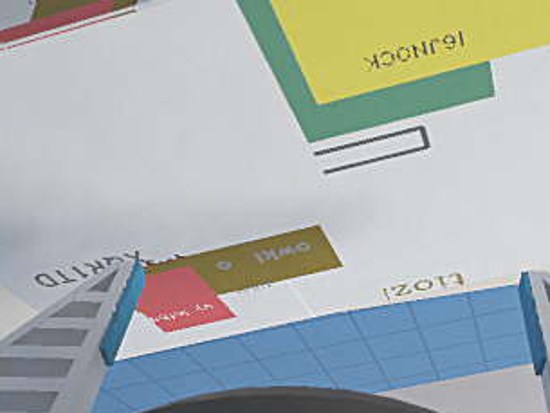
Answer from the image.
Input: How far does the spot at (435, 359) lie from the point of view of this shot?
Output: The depth is 0.384 m.
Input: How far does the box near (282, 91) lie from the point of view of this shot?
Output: The depth is 0.152 m.
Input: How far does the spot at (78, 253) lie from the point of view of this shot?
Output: The depth is 0.201 m.
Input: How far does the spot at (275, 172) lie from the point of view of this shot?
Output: The depth is 0.173 m.
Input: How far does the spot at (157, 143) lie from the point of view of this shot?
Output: The depth is 0.165 m.
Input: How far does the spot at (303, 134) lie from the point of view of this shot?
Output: The depth is 0.162 m.
